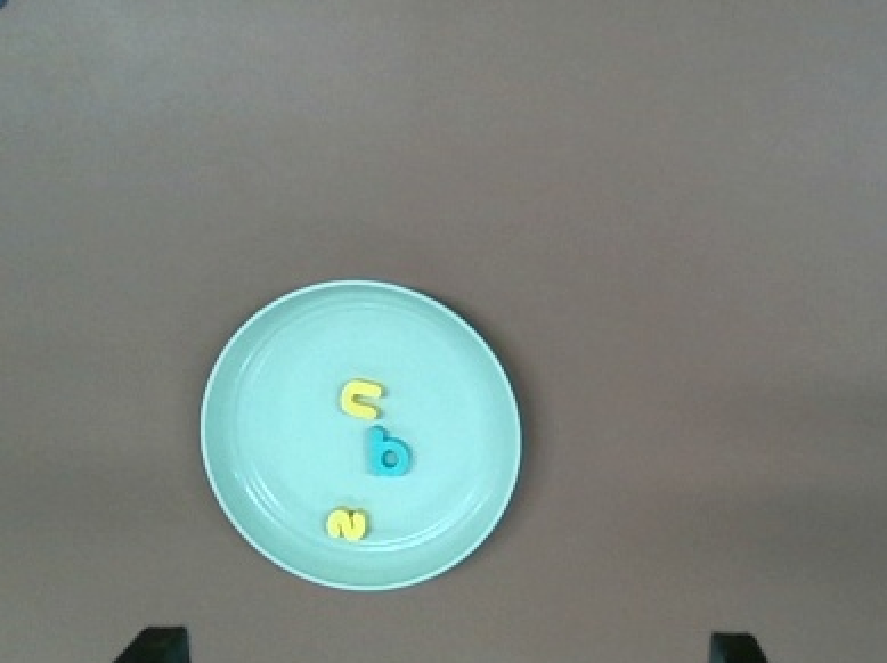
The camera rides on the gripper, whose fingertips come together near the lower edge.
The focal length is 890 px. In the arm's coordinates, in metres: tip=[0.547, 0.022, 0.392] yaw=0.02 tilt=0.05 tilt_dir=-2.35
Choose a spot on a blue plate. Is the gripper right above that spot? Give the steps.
Blue plate: at (422, 459)
Where the gripper would land: (513, 333)
Gap right in the picture ≈ -0.060 m
Gap up in the picture ≈ -0.080 m
Picture right, in the arm's axes = (cos(yaw), sin(yaw)) = (cos(0.02), sin(0.02)) = (1.000, 0.020)
Picture up, in the arm's axes = (-sin(yaw), cos(yaw)) = (-0.020, 1.000)
Move = gap right · picture right + gap up · picture up = -0.060 · (1.000, 0.020) + (-0.080) · (-0.020, 1.000) = (-0.058, -0.081) m
Goal = tip + move = (0.547, 0.022) + (-0.058, -0.081) = (0.489, -0.059) m
Length of the move = √((-0.058)² + (-0.081)²) = 0.100 m
Lined up (within 0.02 m)? 0.100 ≥ 0.02, so no
